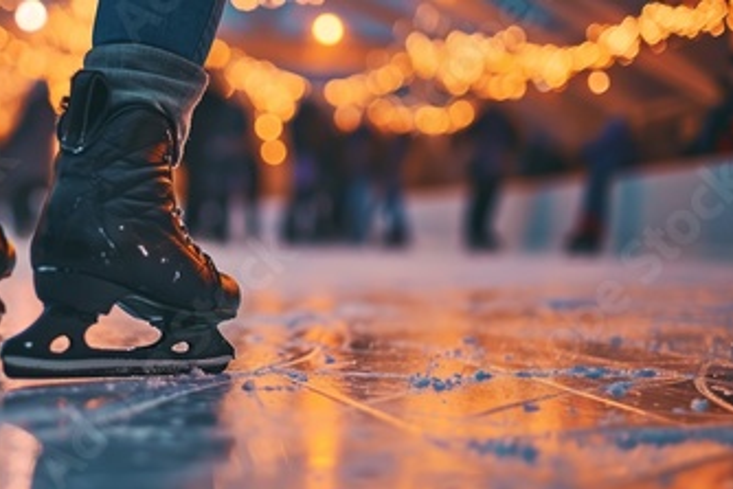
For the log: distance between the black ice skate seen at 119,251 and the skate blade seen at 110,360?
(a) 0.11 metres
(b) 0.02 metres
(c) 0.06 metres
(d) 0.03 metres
a
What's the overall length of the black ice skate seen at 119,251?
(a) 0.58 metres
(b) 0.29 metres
b
